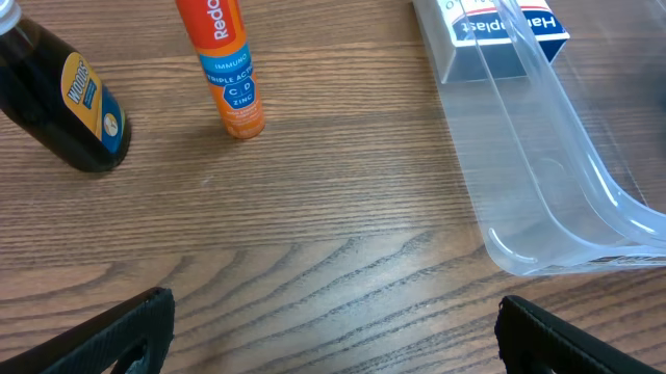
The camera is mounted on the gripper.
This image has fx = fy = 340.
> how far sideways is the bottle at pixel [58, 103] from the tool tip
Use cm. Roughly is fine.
13 centimetres to the left
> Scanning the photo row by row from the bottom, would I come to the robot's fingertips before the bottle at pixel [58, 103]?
yes
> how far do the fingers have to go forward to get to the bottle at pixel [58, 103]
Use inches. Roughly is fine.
approx. 4 inches
